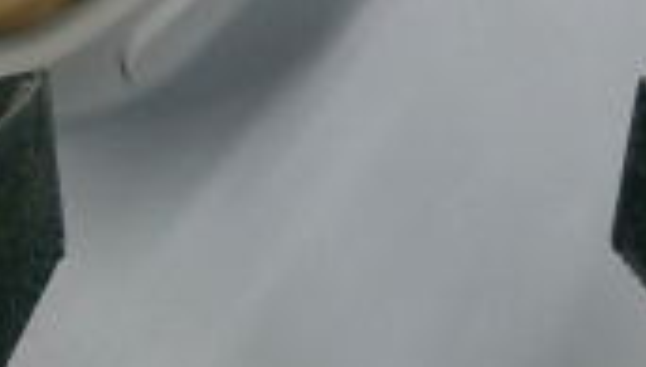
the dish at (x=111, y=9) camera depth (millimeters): 160
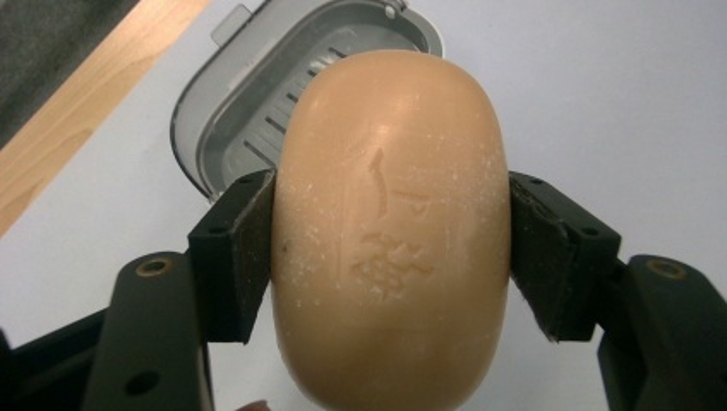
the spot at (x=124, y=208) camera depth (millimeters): 214
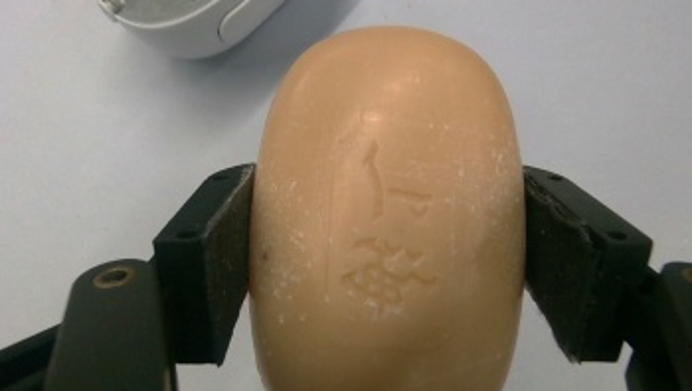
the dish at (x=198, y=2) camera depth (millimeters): 178
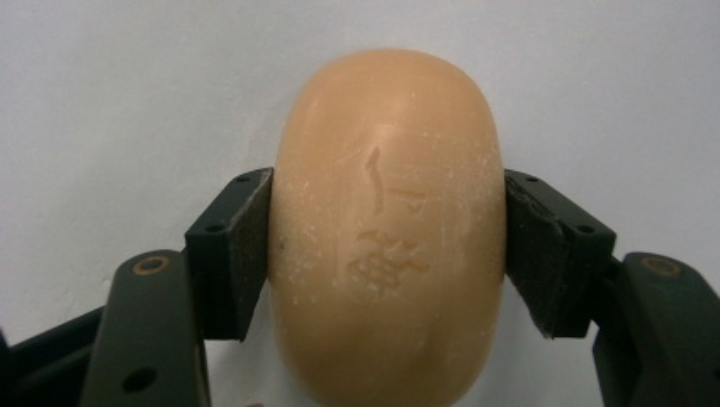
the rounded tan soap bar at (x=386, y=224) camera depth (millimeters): 78
